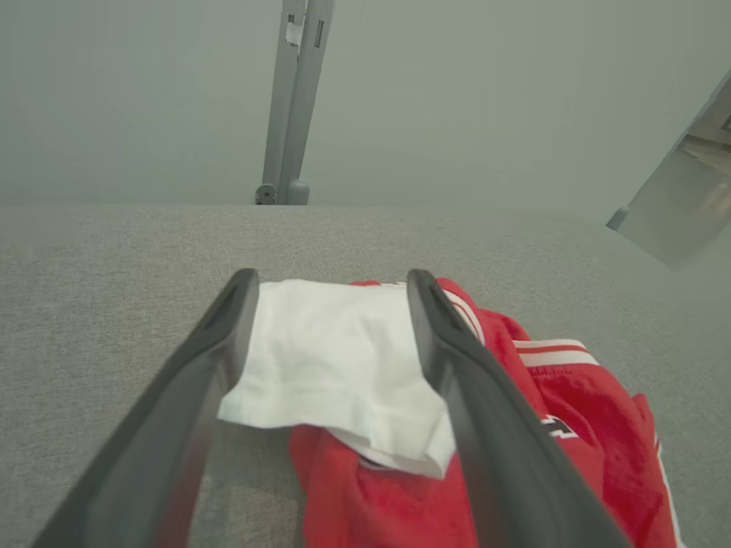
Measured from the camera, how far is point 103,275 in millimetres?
201

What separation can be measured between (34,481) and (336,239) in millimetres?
218

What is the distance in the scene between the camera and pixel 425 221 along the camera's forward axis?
14.33 inches

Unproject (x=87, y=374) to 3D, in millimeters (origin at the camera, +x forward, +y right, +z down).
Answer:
(159, -128, 47)

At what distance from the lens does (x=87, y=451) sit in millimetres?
138

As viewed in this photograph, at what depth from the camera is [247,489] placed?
0.484ft

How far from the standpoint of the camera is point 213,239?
0.252 meters

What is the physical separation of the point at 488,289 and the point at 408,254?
67 mm

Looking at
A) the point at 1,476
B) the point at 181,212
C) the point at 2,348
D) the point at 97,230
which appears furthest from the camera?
the point at 181,212

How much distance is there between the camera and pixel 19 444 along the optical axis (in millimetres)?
130

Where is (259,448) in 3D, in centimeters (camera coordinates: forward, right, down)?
(16.2, -4.7, 7.7)

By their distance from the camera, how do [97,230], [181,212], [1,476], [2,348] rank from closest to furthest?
[1,476]
[2,348]
[97,230]
[181,212]

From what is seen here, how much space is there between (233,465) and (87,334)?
100 mm

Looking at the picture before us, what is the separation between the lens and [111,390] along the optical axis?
0.517ft

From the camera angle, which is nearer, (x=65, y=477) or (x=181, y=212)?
(x=65, y=477)

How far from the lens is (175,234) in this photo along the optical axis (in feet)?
0.802

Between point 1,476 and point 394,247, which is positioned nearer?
point 1,476

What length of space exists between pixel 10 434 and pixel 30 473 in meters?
0.019

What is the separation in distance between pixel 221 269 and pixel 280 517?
14.6 cm

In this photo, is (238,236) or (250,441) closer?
(250,441)

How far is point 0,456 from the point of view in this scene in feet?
0.411

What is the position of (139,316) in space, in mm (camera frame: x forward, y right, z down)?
(189, -122, 23)

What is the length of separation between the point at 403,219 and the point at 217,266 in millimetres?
184
